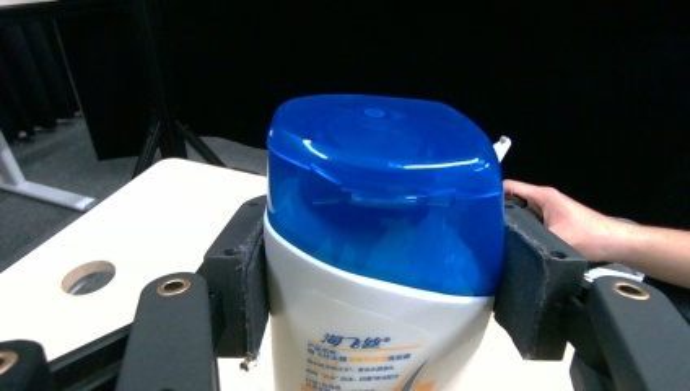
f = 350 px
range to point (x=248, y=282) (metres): 0.072
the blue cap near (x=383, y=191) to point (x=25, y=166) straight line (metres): 2.074
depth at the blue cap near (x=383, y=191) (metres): 0.064
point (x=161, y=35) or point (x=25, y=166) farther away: point (x=25, y=166)
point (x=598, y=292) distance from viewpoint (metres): 0.064
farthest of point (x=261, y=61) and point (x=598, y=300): point (x=261, y=61)
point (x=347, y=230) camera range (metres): 0.067
